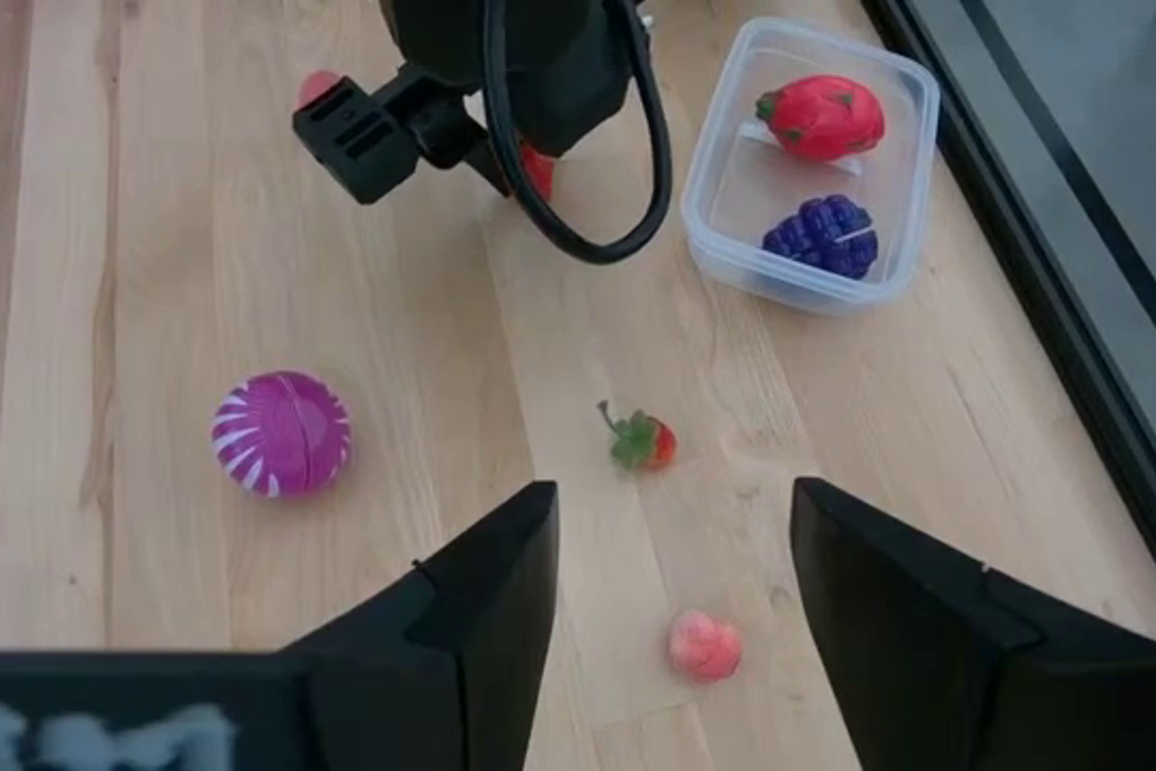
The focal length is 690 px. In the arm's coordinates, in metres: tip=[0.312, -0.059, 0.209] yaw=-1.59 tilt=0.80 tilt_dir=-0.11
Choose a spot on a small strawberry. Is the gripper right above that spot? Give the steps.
Small strawberry: pixel (643, 437)
Spot straight below the gripper: (587, 641)
Error right in the picture ≈ 0.024 m
Error up in the picture ≈ 0.090 m
Picture right, in the arm's axes = (cos(yaw), sin(yaw)) = (cos(-1.59), sin(-1.59)) = (-0.019, -1.000)
Picture up, in the arm's axes = (-sin(yaw), cos(yaw)) = (1.000, -0.019)
Move = error right · picture right + error up · picture up = 0.024 · (-0.019, -1.000) + 0.090 · (1.000, -0.019) = (0.090, -0.026) m
New position = tip + move = (0.312, -0.059) + (0.090, -0.026) = (0.402, -0.085) m
Length of the move = √(0.090² + (-0.026)²) = 0.094 m
Lined up (within 0.02 m)? 0.094 ≥ 0.02, so no
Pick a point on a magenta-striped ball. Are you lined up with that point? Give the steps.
Magenta-striped ball: pixel (283, 427)
Spot straight below the gripper: (587, 641)
Error right in the picture ≈ -0.132 m
Error up in the picture ≈ 0.078 m
Picture right, in the arm's axes = (cos(yaw), sin(yaw)) = (cos(-1.59), sin(-1.59)) = (-0.019, -1.000)
Picture up, in the arm's axes = (-sin(yaw), cos(yaw)) = (1.000, -0.019)
Move = error right · picture right + error up · picture up = -0.132 · (-0.019, -1.000) + 0.078 · (1.000, -0.019) = (0.081, 0.131) m
New position = tip + move = (0.312, -0.059) + (0.081, 0.131) = (0.393, 0.072) m
Length of the move = √(0.081² + 0.131²) = 0.154 m
Lined up (within 0.02 m)? 0.154 ≥ 0.02, so no
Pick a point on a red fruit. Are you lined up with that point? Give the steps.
Red fruit: pixel (825, 116)
Spot straight below the gripper: (587, 641)
Error right in the picture ≈ 0.127 m
Error up in the picture ≈ 0.275 m
Picture right, in the arm's axes = (cos(yaw), sin(yaw)) = (cos(-1.59), sin(-1.59)) = (-0.019, -1.000)
Picture up, in the arm's axes = (-sin(yaw), cos(yaw)) = (1.000, -0.019)
Move = error right · picture right + error up · picture up = 0.127 · (-0.019, -1.000) + 0.275 · (1.000, -0.019) = (0.273, -0.132) m
New position = tip + move = (0.312, -0.059) + (0.273, -0.132) = (0.585, -0.191) m
Length of the move = √(0.273² + (-0.132)²) = 0.303 m
Lined up (within 0.02 m)? 0.303 ≥ 0.02, so no
